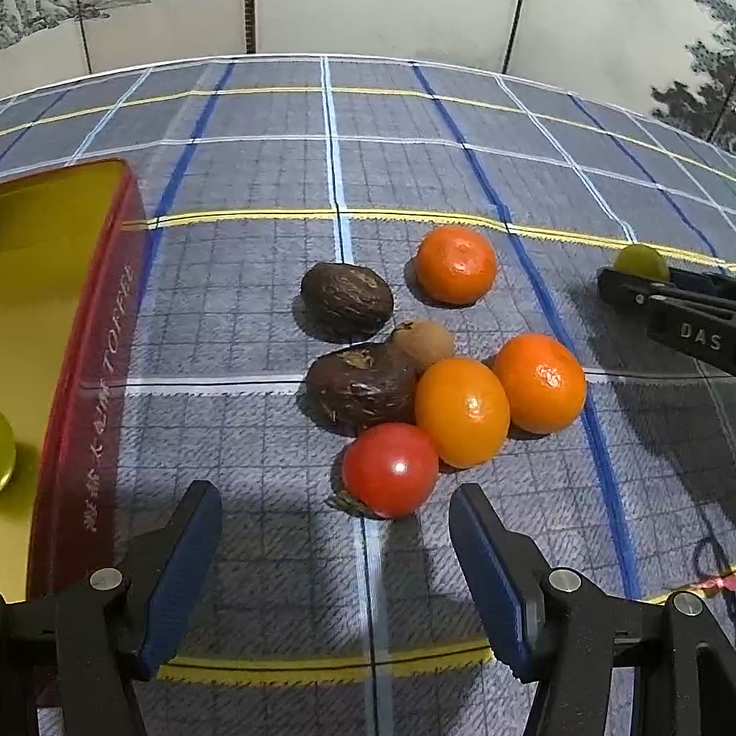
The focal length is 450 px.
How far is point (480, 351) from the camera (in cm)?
19.4
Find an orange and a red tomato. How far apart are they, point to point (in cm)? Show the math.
Orange: pixel (460, 402), depth ≈ 14.6 cm
Red tomato: pixel (390, 465), depth ≈ 13.6 cm
Gap in the image plane ≈ 3.1 cm
Depth gap = 14.6 − 13.6 = 1.0 cm
Distance = √(gap in the image plane² + depth gap²) = √(3.1² + 1.0²) = 3.3 cm
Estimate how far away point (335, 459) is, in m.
0.16
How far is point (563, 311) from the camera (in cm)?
21.2
